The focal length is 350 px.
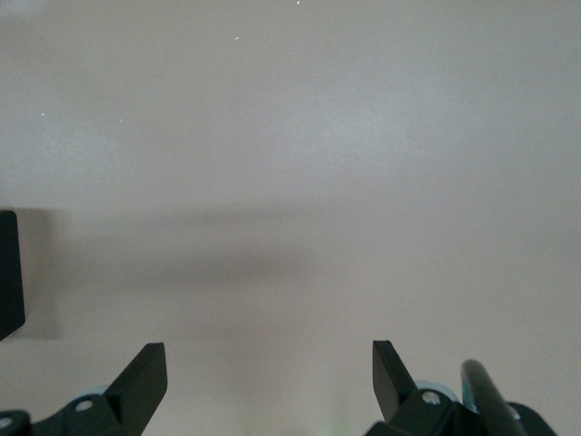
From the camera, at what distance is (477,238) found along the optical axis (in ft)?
1.990

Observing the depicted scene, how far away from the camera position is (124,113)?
604 mm

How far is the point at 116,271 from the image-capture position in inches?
25.40

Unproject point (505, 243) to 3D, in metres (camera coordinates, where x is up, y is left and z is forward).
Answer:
(-0.042, -0.369, 0.605)

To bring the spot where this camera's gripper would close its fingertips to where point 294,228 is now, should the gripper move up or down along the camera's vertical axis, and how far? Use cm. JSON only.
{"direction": "up", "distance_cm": 4.4}

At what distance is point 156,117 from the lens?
60.2cm

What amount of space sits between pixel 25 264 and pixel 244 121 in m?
0.491

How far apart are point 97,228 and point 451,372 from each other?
70.1 cm

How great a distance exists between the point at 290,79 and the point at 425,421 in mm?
567

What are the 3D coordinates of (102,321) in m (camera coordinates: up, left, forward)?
(-0.193, 0.361, 0.661)

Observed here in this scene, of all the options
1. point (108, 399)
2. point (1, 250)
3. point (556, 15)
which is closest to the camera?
point (108, 399)

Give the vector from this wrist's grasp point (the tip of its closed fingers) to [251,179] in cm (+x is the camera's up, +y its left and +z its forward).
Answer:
(12.9, 6.2, 44.6)

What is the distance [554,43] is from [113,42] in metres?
0.721

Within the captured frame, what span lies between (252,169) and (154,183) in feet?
0.580

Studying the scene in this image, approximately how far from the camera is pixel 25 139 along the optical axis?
617mm

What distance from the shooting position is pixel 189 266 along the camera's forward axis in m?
0.637

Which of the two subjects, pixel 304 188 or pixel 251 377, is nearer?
pixel 304 188

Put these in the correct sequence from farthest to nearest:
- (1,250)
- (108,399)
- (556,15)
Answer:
(1,250) → (556,15) → (108,399)

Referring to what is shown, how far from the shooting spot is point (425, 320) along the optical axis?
2.072ft

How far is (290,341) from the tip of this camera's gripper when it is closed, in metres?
0.513

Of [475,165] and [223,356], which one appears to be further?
[223,356]

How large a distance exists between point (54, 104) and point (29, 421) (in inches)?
25.94

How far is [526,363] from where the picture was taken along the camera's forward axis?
0.635 m

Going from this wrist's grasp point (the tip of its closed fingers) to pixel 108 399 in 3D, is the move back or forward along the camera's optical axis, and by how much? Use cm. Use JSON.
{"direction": "back", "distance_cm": 5.3}

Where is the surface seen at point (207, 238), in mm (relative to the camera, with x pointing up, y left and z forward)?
(-34, 153, 628)

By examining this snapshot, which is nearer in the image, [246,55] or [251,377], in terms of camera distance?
[246,55]

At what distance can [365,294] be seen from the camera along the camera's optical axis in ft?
2.066
